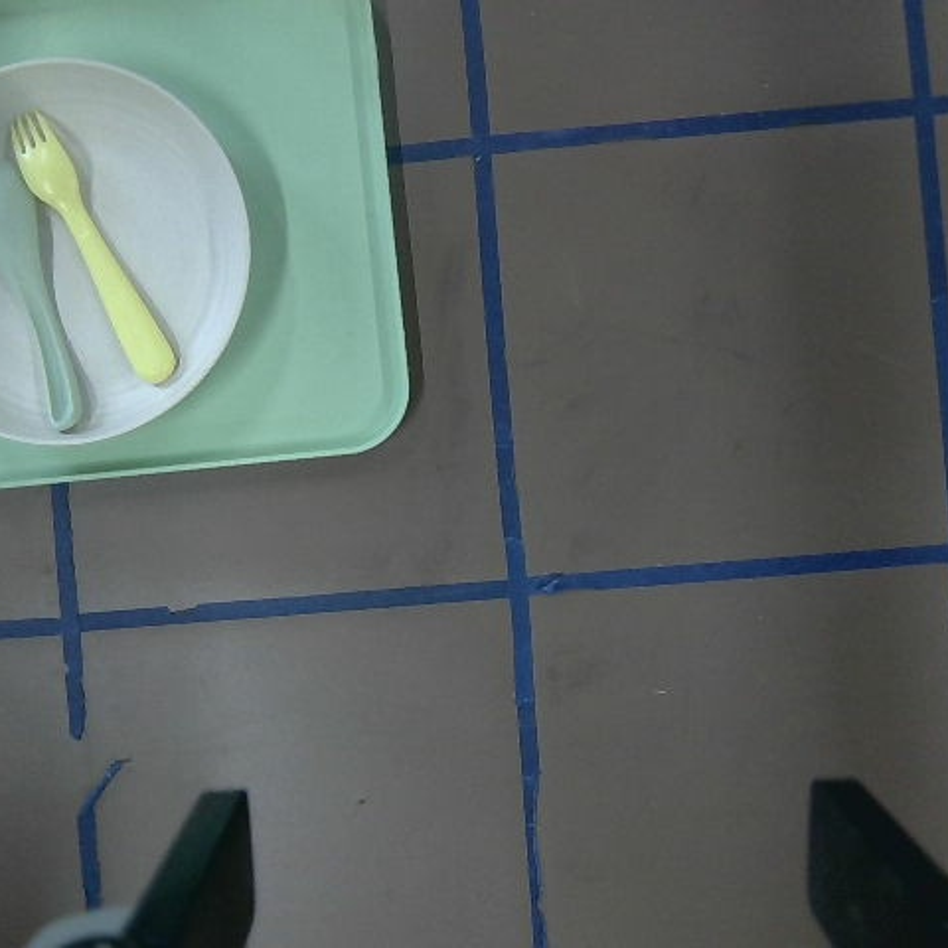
- TCP to the fork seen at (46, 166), side/vertical/depth components in inches? Format: JSON Use signs: + is left and down and forward.
- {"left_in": 9, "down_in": -7, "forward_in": 13}
- How much should the end effector move right or left, up or down, and forward or back to get to the tray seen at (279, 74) in inches? Format: JSON Positive means left and down and forward.
- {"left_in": 4, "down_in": -9, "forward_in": 14}
- In the left-right direction, how far is the plate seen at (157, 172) from the fingers in inches? Format: JSON Positive means left.
- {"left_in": 7}
- If the end effector travels 8 inches straight along where it's pointed, does it stop short of the plate? Format: JSON
- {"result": true}
